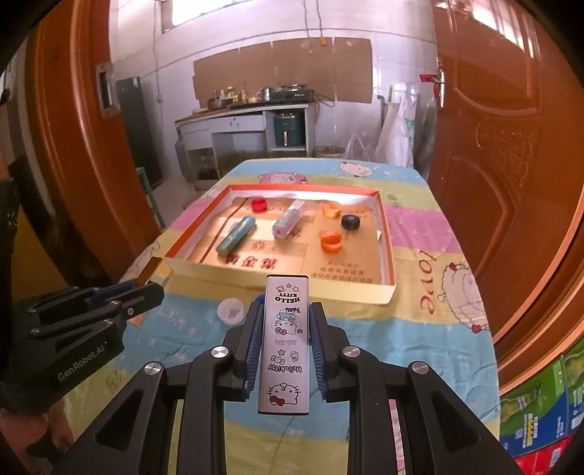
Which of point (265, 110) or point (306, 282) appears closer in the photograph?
point (306, 282)

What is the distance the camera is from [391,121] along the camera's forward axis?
1.20 m

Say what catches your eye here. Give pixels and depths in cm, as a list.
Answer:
- white Hello Kitty box (284, 344): 10.6 cm
- white cap (230, 310): 24.0 cm

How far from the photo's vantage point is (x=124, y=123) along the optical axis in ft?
5.62

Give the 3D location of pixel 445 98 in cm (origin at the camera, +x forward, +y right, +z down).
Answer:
(60.5, 66.3, -63.6)

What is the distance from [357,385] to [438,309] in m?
0.23

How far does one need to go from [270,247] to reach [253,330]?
0.23 m

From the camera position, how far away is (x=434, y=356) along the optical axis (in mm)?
178

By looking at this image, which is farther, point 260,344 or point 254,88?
point 254,88

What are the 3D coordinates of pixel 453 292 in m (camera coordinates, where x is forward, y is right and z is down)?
(0.233, 0.217, 0.056)

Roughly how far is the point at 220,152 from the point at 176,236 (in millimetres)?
1772

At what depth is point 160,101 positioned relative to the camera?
6.454 ft

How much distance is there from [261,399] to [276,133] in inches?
73.99

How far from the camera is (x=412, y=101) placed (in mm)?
1017

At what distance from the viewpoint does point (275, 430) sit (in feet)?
0.48

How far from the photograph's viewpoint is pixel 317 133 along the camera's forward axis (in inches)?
73.90

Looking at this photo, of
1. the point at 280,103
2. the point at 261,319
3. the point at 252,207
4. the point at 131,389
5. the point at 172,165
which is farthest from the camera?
the point at 172,165

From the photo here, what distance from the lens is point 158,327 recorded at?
231 millimetres
